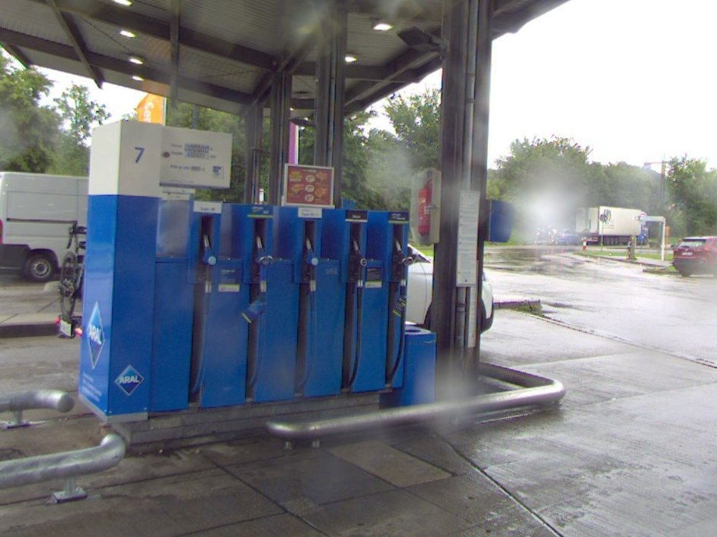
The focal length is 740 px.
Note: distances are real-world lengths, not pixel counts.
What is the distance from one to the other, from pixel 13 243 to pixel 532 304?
11409 millimetres

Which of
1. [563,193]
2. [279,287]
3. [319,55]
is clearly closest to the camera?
[279,287]

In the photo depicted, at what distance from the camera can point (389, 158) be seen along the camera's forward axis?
6369 centimetres

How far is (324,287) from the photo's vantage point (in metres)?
5.45

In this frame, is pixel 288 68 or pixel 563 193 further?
pixel 563 193

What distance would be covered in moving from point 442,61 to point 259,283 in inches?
102

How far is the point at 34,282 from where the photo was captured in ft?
51.5

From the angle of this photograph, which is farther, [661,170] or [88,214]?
[661,170]

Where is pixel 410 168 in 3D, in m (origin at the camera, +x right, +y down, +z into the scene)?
(0.44, -0.83, 6.46)

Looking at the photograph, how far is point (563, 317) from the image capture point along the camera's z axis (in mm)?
12226

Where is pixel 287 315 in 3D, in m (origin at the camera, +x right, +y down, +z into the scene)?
(-0.51, 0.32, 5.27)

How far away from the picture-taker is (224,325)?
16.5 ft

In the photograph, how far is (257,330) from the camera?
16.6 ft

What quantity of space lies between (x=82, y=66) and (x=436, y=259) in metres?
20.9

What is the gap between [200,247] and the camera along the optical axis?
4.79 meters

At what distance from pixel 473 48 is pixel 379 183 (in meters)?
52.2

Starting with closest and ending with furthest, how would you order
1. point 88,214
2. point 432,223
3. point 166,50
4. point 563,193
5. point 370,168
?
point 88,214 < point 432,223 < point 166,50 < point 370,168 < point 563,193

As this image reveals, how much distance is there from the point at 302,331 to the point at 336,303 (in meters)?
0.40

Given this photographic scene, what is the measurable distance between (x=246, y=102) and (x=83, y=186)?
18.9 m

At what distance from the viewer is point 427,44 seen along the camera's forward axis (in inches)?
250

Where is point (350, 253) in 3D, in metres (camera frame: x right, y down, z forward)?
(-0.06, -0.11, 5.55)

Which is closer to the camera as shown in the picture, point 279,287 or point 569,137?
point 279,287

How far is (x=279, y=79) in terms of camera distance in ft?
57.4
